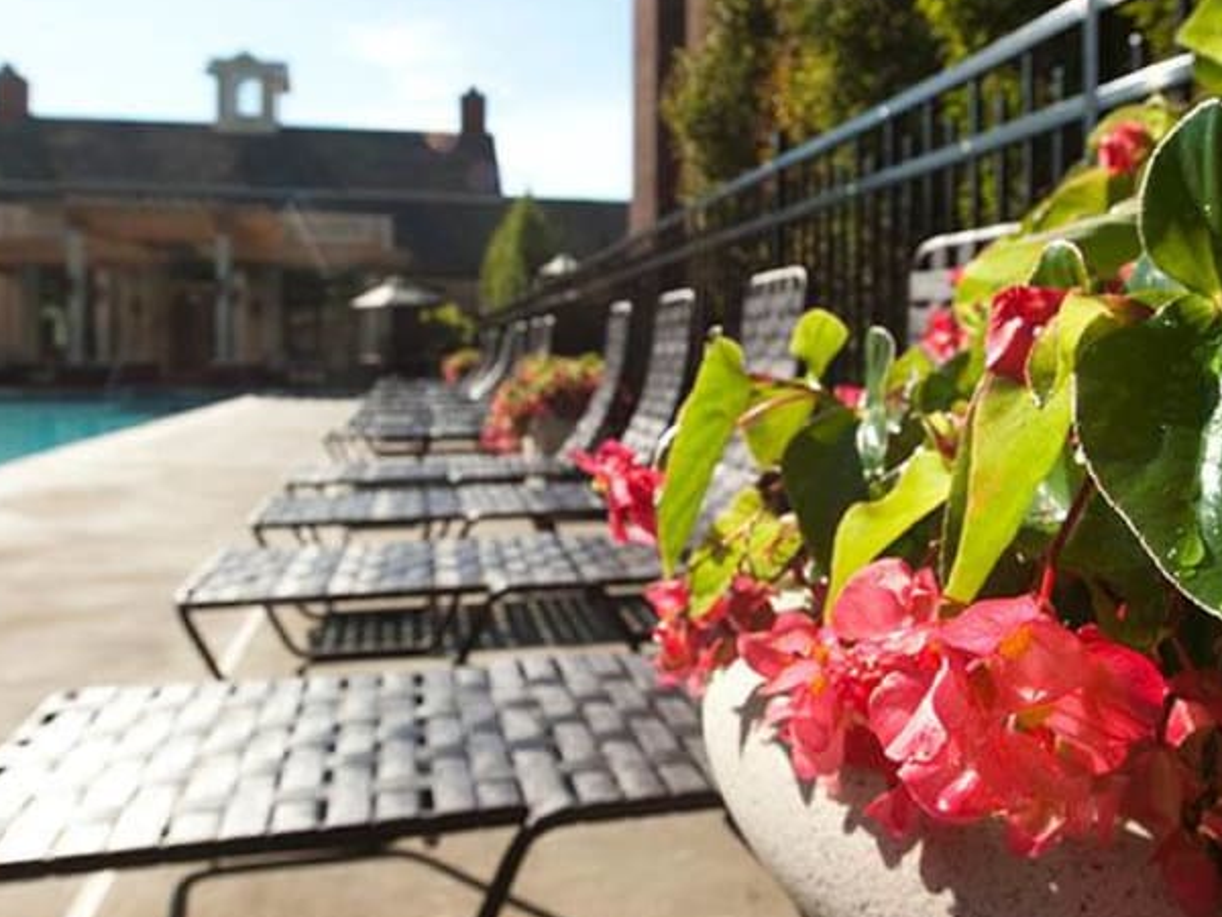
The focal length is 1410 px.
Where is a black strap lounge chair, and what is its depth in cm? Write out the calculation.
Position in the image: (457, 567)
Edges: (206, 667), (793, 367)
Size in pixels = sqrt((793 - 206)^2 + (667 - 367)^2) = 659 px
Physical size: about 175.8 cm
Distance = focal length * physical size / size in pixels = 1410 * 175.8 / 659 = 376.1 cm
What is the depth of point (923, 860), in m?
1.58
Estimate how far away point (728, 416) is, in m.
1.82
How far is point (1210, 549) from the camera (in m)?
1.34
